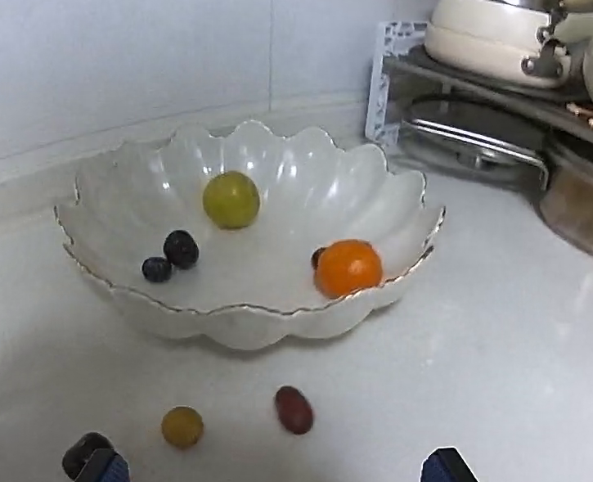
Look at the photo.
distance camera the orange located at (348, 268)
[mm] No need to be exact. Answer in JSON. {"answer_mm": 336}
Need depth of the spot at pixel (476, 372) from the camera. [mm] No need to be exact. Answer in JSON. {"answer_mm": 312}
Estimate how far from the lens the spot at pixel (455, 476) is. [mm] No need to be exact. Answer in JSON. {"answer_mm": 92}
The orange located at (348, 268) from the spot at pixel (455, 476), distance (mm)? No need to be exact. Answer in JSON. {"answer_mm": 246}
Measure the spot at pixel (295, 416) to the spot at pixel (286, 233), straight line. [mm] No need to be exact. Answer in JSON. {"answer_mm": 197}
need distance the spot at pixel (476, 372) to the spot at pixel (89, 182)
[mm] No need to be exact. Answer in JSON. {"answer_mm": 326}
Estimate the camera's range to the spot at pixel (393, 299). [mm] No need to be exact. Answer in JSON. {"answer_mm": 319}
